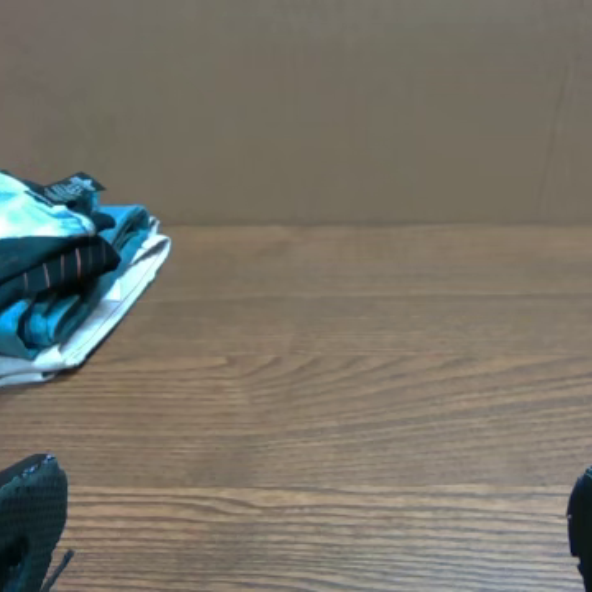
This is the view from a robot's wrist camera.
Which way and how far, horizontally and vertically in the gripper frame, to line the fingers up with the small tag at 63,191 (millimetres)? Move 209 mm to the left and 40 mm down.
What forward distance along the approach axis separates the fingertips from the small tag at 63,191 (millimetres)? Something like 351 mm.
